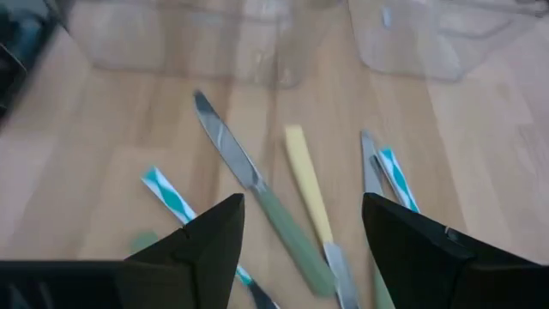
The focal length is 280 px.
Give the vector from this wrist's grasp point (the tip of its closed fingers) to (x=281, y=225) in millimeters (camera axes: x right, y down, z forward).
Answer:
(-6, 39, 119)

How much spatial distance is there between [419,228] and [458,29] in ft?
0.942

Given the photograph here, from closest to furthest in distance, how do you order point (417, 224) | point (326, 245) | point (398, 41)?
point (417, 224), point (326, 245), point (398, 41)

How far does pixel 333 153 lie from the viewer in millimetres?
271

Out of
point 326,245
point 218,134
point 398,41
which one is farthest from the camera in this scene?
point 398,41

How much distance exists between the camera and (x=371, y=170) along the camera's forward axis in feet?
0.875

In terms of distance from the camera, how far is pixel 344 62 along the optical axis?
1.085 ft

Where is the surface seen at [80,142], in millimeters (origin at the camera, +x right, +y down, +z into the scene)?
(-169, -12, 237)

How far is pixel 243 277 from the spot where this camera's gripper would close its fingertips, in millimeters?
126

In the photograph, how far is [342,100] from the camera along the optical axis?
30.3 cm

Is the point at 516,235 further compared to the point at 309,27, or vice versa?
the point at 309,27

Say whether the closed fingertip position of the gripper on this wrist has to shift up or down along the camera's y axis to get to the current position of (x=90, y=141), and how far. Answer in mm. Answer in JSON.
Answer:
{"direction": "up", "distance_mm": 31}

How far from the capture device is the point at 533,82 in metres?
0.371

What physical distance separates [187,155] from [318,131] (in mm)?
129

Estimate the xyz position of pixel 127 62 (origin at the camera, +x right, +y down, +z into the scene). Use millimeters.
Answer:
(-152, -96, 281)

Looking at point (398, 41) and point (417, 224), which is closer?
point (417, 224)

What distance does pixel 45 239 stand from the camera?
0.201m

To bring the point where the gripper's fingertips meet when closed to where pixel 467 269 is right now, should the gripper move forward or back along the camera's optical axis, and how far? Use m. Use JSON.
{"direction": "back", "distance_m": 0.054}

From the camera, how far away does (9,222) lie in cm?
20.2

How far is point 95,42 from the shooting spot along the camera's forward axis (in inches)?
11.32

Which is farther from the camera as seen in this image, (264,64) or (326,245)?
(264,64)

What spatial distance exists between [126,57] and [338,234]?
0.272m

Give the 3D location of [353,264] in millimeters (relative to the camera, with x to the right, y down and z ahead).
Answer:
(64, 89, 227)

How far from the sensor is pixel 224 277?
80 millimetres

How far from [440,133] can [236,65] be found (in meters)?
0.237

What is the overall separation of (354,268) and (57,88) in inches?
12.28

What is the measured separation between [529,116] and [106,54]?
0.496 meters
